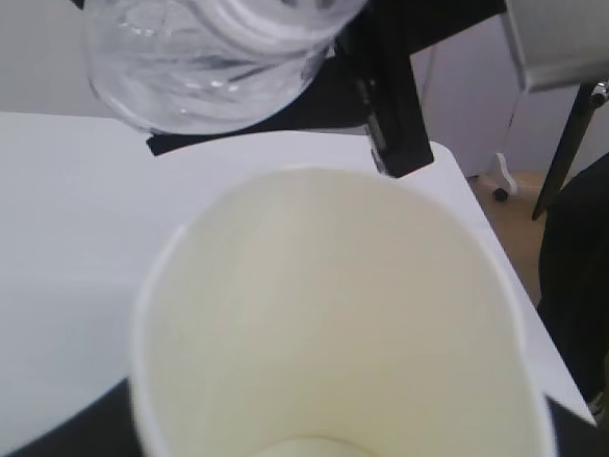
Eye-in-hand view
in the picture how much farther away the spot at pixel (460, 124) is than the spot at pixel (46, 278)
Use a full sentence.
The difference in camera distance, the spot at pixel (460, 124) minus the spot at pixel (46, 278), is 1255 millimeters.
For the spot at pixel (53, 257) and the spot at pixel (43, 315), which is farther from the camera? Use a full sentence.
Of the spot at pixel (53, 257) and the spot at pixel (43, 315), the one farther from the camera is the spot at pixel (53, 257).
distance from camera to the spot at pixel (103, 181)? Use a full sentence.
The photo places the spot at pixel (103, 181) at a depth of 394 millimeters.
Guess how far the spot at pixel (580, 224) is from the lens. Use a full sentence.
The estimated depth of the spot at pixel (580, 224) from the camera is 711 millimeters.
The spot at pixel (449, 105) closer than 3000 millimeters to the lens? (Y/N)
Y
